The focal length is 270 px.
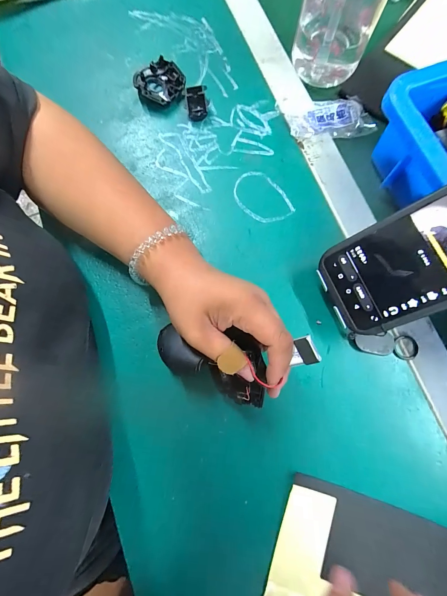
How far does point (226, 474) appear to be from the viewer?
24.3cm

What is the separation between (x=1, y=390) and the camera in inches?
6.40

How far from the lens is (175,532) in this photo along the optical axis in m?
0.238

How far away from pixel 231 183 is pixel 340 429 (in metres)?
0.271

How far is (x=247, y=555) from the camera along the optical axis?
0.231 meters

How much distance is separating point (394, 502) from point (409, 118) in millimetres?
330

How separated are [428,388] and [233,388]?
0.184m

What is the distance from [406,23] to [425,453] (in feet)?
1.708

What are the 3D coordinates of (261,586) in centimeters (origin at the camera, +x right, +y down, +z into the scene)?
(3.1, 23.7, 22.5)

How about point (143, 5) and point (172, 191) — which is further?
point (143, 5)

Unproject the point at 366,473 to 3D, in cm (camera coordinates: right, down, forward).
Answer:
(12.6, 15.5, 24.1)

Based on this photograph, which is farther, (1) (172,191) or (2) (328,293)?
(1) (172,191)

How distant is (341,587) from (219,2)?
0.591 metres

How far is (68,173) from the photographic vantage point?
239mm

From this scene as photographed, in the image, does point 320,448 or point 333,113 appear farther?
point 333,113

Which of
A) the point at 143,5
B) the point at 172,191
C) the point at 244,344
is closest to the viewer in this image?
the point at 244,344

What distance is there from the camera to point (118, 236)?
9.17 inches

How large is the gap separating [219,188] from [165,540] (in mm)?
341

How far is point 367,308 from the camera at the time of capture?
0.236 metres

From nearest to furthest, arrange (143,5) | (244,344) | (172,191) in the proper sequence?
(244,344), (172,191), (143,5)

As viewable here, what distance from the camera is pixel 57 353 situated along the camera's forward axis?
0.200 meters

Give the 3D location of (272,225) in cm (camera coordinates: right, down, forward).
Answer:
(5.2, -7.8, 29.4)

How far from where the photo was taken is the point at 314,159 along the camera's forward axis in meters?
0.311
